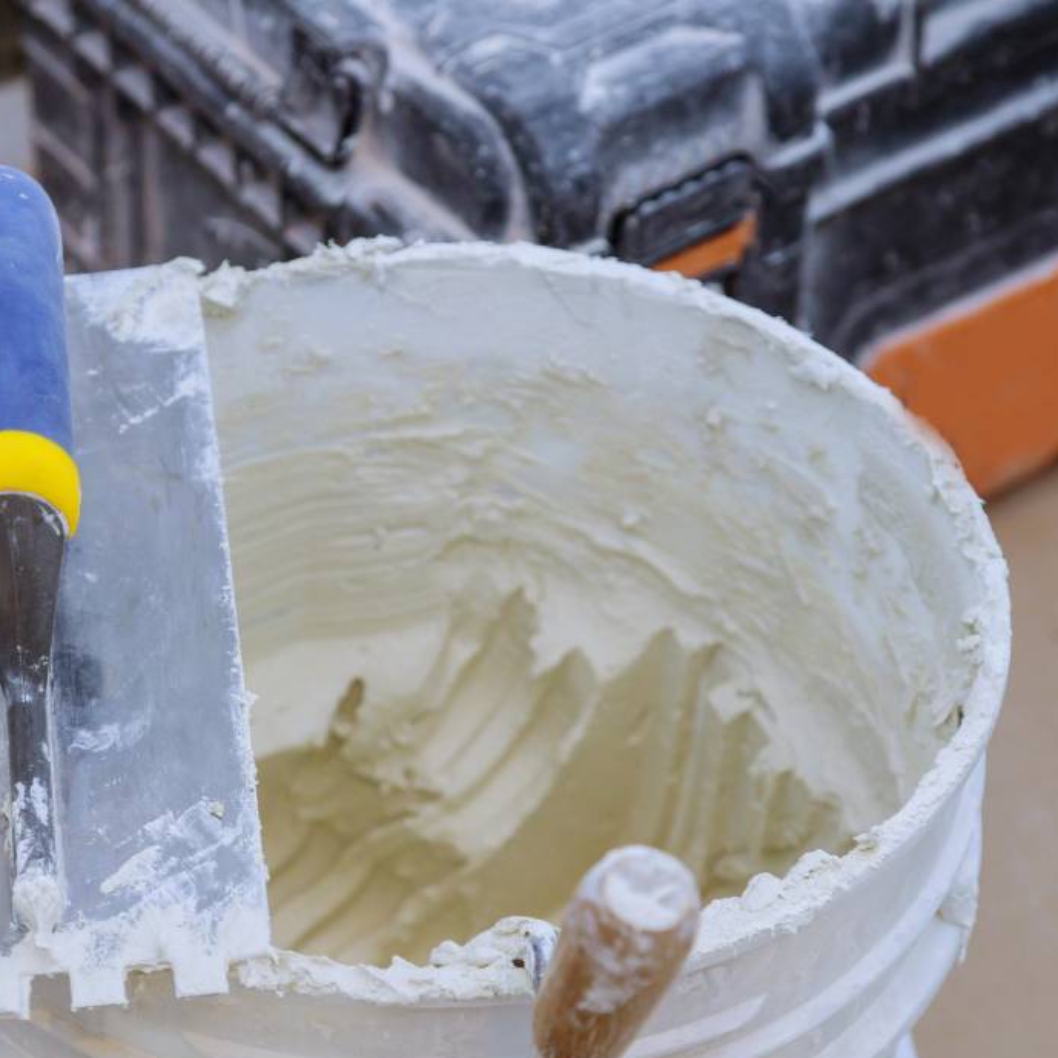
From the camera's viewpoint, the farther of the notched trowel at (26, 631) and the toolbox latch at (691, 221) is the toolbox latch.
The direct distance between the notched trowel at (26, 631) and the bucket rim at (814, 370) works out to 0.27 meters.
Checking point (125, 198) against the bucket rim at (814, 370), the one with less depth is the bucket rim at (814, 370).
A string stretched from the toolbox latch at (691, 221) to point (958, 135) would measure 0.15 meters.
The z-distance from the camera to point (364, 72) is 1.25 meters.
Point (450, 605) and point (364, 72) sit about 0.20 meters from each other.
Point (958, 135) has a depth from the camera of 1.36 meters.
